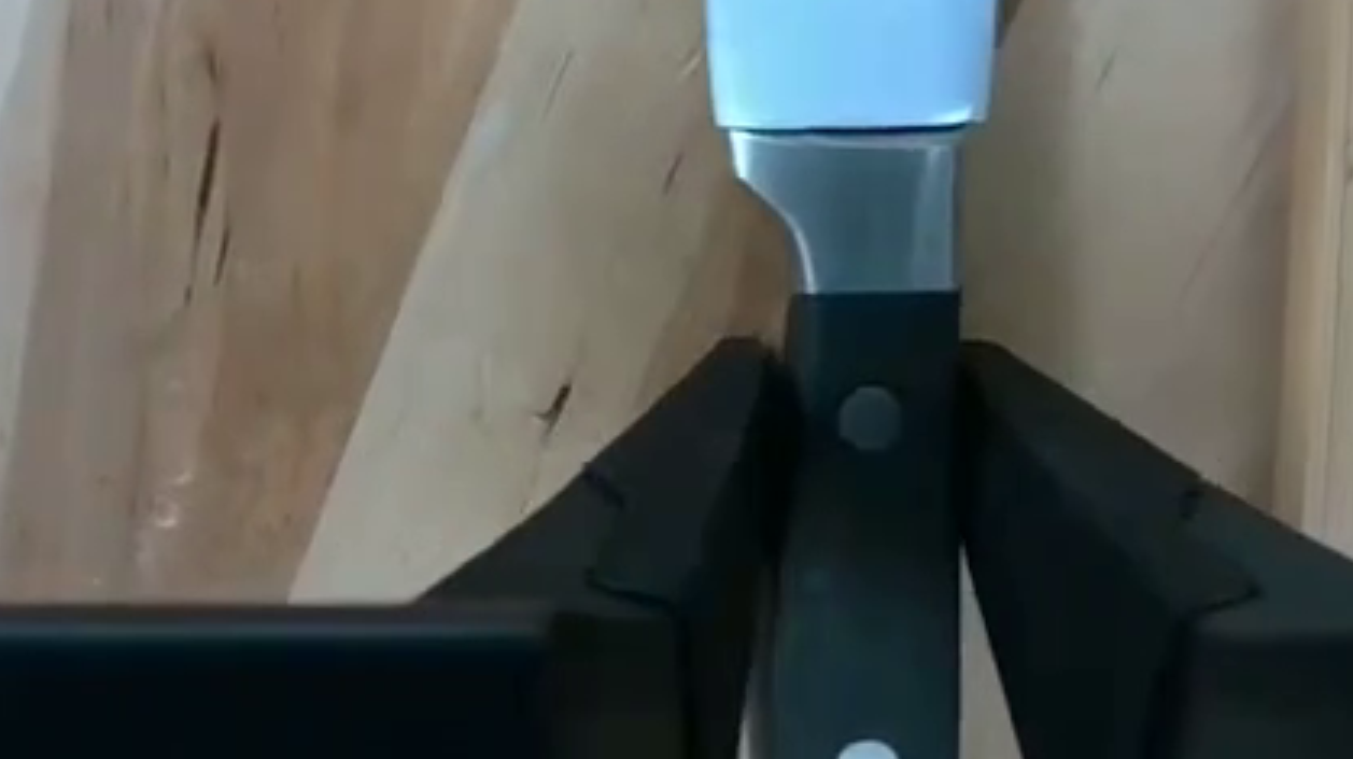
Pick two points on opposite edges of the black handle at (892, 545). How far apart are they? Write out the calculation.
Real size: about 1.5 cm
Edge pixels: (786, 545), (957, 545)
Size in the image = 957 - 786 = 171 px
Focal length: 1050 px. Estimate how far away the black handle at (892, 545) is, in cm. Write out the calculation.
Distance from the camera = focal length * real size / size in the image = 1050 * 1.5 / 171 = 9.2 cm
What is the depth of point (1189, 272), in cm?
9.3
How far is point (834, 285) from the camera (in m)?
0.088
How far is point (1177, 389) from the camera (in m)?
0.096
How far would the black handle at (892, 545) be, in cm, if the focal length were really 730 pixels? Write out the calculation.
Distance from the camera = focal length * real size / size in the image = 730 * 1.5 / 171 = 6.4 cm
